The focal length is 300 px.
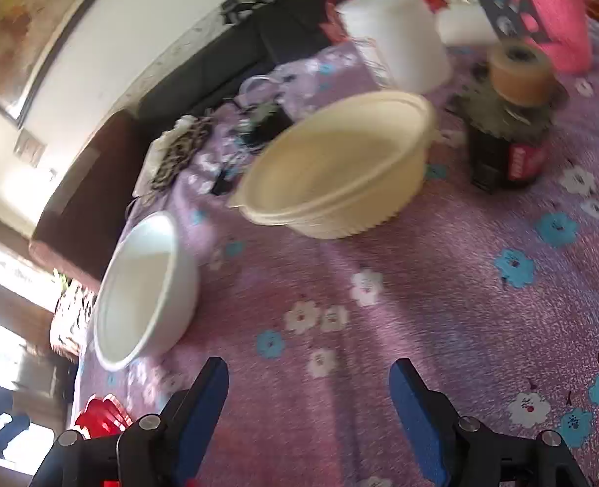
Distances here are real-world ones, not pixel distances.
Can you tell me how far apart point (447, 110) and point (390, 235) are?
13.8 centimetres

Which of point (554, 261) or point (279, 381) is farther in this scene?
point (279, 381)

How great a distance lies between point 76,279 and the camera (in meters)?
1.16

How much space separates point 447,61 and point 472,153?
150 mm

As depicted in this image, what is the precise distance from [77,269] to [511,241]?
146.8 cm

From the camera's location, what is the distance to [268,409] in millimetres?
170

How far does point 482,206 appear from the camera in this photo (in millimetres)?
161

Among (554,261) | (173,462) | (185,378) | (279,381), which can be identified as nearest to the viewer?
(173,462)

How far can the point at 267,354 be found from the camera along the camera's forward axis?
0.637ft

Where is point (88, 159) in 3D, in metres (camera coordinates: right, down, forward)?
(-1.080, -0.472, 1.240)

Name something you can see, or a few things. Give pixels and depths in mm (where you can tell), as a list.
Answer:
- white bowl [145, 288]: 300 mm
- cream bowl [337, 165]: 249 mm
- white tub [396, 37]: 215 mm
- dark jar [515, 111]: 121 mm
- pink bottle [554, 8]

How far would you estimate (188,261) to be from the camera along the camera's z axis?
0.24 metres

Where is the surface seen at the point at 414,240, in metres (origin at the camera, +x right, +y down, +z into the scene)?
(0.071, -0.003, 0.178)

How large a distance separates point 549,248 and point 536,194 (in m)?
0.04

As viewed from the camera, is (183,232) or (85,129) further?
(85,129)

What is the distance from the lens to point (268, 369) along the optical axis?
18.7 cm

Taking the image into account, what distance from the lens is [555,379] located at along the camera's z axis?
94 mm

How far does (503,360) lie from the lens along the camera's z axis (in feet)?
0.38
